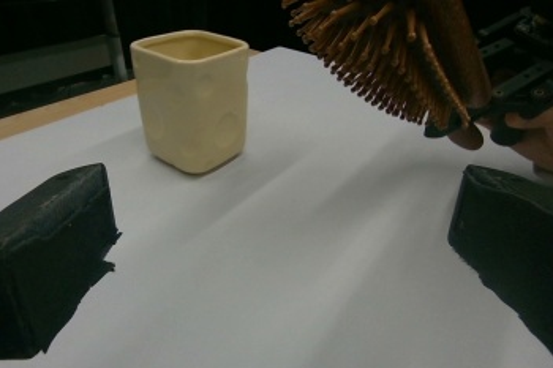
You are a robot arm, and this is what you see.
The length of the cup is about 13.9 cm.
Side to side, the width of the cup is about 9.6 cm.
